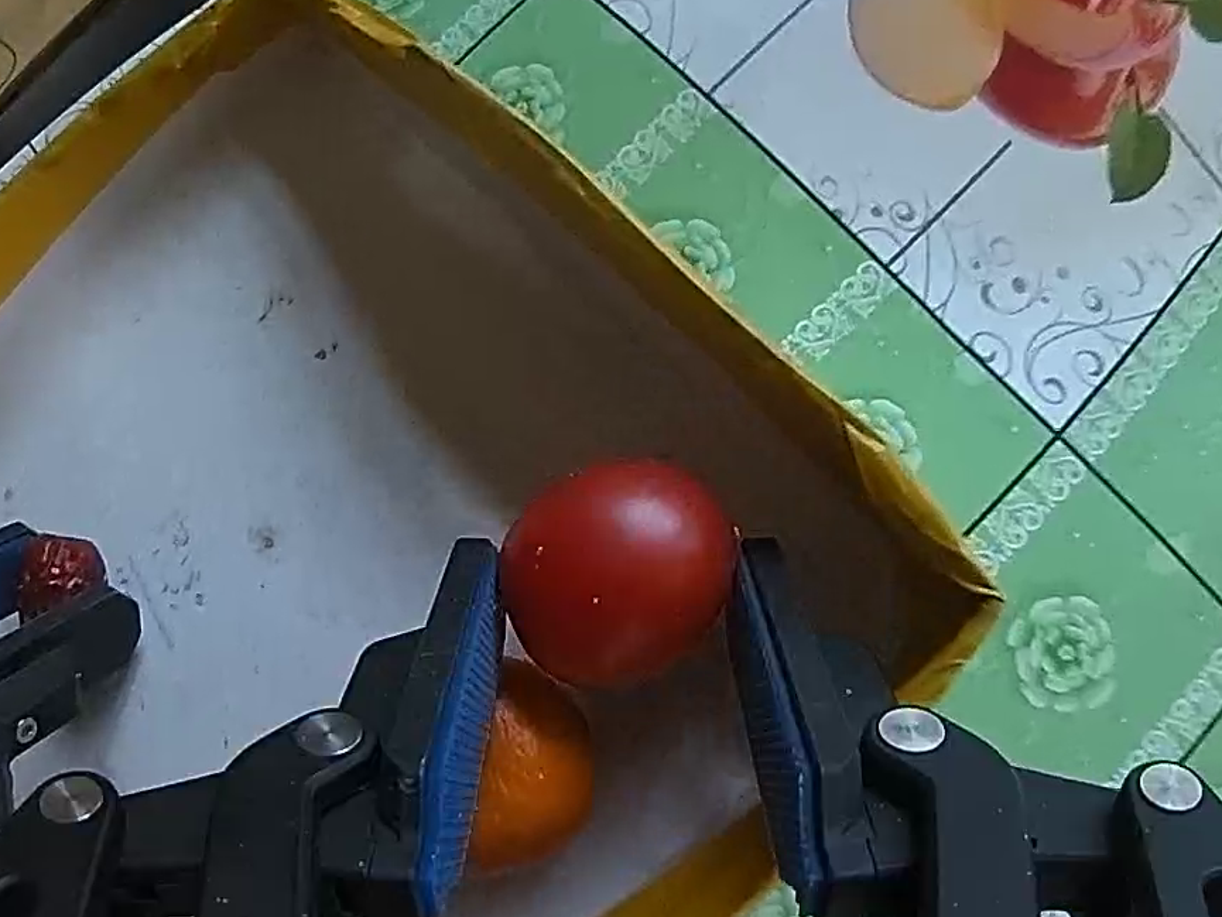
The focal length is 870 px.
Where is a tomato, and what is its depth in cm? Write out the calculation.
Pixel: (618, 568)
Edges: (520, 643), (713, 498)
Size in pixels = sqrt((713 - 520)^2 + (643 - 498)^2) = 241 px
Physical size ≈ 3.2 cm
Distance = focal length * physical size / size in pixels = 870 * 3.2 / 241 = 11.6 cm
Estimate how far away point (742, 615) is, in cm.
10.5
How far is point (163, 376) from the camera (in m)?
0.172
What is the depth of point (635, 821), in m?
0.128
